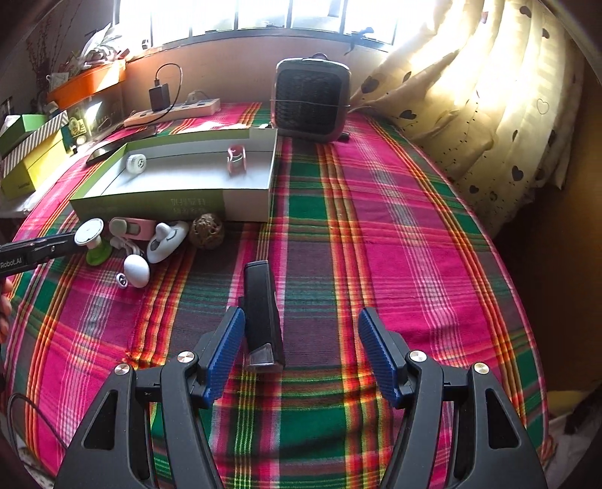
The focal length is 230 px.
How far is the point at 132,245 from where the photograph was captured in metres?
0.163

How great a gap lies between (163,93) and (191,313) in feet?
1.786

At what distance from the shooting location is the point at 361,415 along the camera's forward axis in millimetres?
108

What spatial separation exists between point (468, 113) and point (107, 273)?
82.6 centimetres

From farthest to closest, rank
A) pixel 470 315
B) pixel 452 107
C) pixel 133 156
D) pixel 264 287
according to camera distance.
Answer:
1. pixel 452 107
2. pixel 133 156
3. pixel 470 315
4. pixel 264 287

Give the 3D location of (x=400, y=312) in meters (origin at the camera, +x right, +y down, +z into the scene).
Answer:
(0.075, 0.044, 0.157)

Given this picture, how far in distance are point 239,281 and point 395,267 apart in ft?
0.417

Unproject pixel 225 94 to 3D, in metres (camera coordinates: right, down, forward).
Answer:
(-0.204, -0.442, 0.515)

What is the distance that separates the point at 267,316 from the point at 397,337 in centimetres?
6.8

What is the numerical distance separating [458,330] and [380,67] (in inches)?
22.37

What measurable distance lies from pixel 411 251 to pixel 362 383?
130 millimetres

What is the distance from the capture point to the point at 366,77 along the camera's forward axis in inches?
18.15

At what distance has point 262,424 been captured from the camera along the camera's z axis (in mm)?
103

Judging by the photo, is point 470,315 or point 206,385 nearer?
point 206,385

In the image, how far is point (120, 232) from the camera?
0.162 meters

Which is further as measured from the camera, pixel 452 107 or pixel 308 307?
pixel 452 107

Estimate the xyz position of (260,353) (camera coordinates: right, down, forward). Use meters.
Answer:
(-0.020, 0.052, 0.109)

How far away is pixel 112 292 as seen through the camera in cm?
14.3

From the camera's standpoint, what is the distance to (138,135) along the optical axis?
13.29 inches

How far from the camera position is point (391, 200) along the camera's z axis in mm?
248

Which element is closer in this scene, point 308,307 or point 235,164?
point 308,307

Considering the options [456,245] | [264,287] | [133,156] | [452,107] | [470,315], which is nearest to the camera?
[264,287]

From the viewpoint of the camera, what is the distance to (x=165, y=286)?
0.508ft
